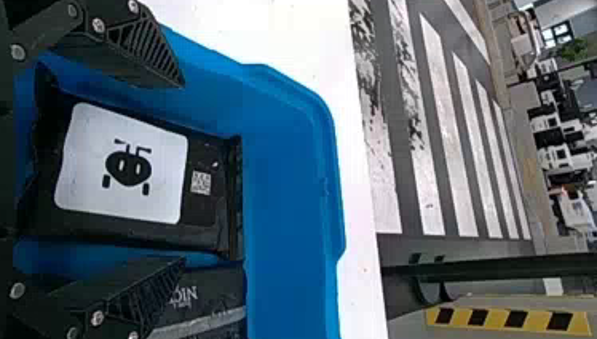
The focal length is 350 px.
- Which one is less deep in the scene, the spot at pixel <284, 275> or the spot at pixel <96, 237>?
a. the spot at pixel <96, 237> b. the spot at pixel <284, 275>
- a
- How much distance separates the camera from the spot at pixel <434, 183>?
a. 2715 mm b. 586 mm c. 272 mm d. 1261 mm
- a
- What's the range from the camera to the white-labelled black packet at <130, 167>?
a. 198 mm b. 128 mm
- a
- What's the as-the-crow-flies distance from the white-labelled black packet at <130, 167> to the spot at pixel <583, 240>?
a. 8385 mm b. 14225 mm
- a
- More than 100 mm between the camera and the spot at pixel <134, 253>?
a. No b. Yes
- b
